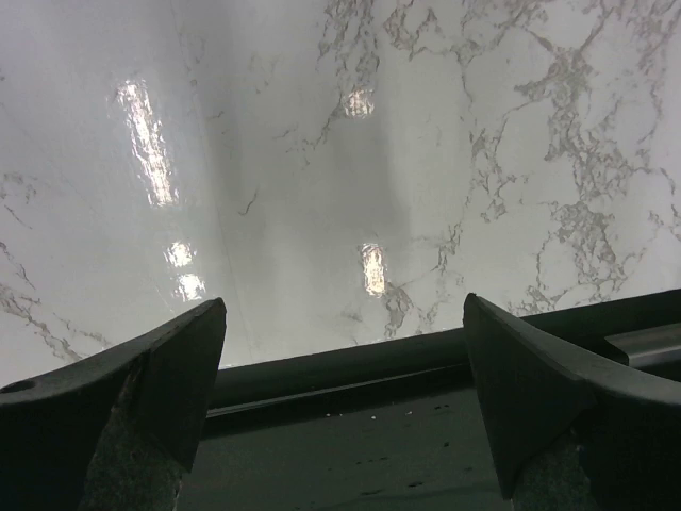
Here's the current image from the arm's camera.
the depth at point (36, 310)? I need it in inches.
6.8 inches
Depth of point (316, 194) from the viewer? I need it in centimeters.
17.4 centimeters
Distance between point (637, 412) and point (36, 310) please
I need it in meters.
0.207 meters
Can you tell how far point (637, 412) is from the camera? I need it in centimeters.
6.1 centimeters
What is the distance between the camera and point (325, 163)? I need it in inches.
6.7 inches
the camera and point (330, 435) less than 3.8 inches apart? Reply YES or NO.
NO
